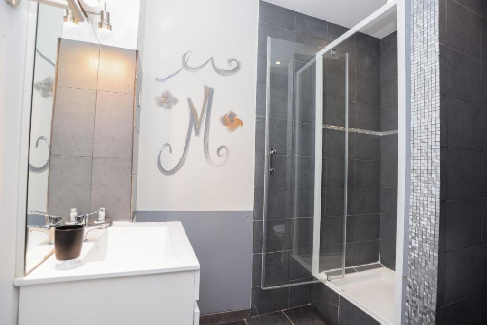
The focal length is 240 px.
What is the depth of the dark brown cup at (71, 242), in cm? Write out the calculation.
Edge pixels: (69, 224), (69, 260)
Actual size ≈ 11.8 cm
Size in the image = 260 - 224 = 36 px
Depth = focal length × actual size / size in the image = 240 × 11.8 / 36 = 78.7 cm
